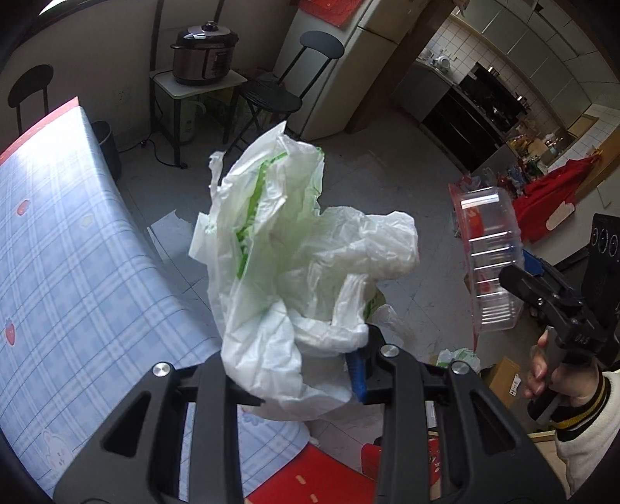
Please report the distance between the lens and point (x=130, y=289).
Answer:
~16.6 cm
how far between point (x=340, y=341) and point (x=479, y=325)
Answer:
~14.4 cm
How far does the camera sit from point (x=173, y=137)?
Answer:
~97.0 cm
How far away from the viewer does point (x=479, y=325) sit?
Answer:
~14.5 cm
Tell me the distance from the camera to point (x=263, y=302).
Answer:
~7.3 cm
Give me the direct distance from point (x=263, y=302) to point (x=336, y=79).
Answer:
~139.2 cm
